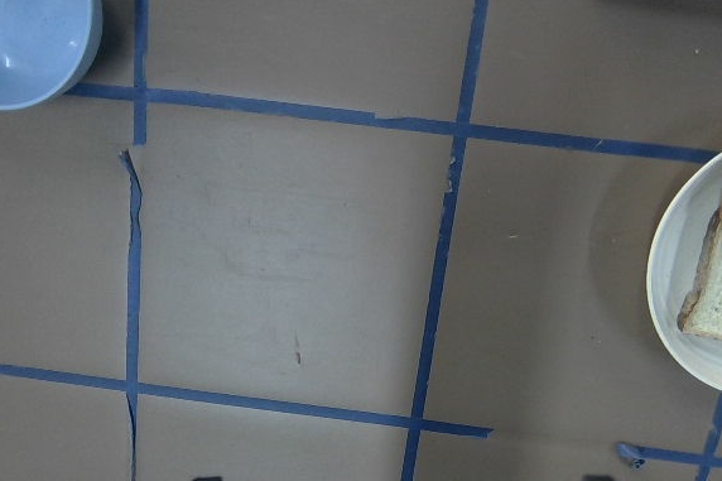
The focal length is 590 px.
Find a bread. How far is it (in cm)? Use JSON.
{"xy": [717, 309], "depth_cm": 42.8}
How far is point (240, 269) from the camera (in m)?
0.46
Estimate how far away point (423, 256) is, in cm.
45.0
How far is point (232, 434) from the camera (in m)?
0.49
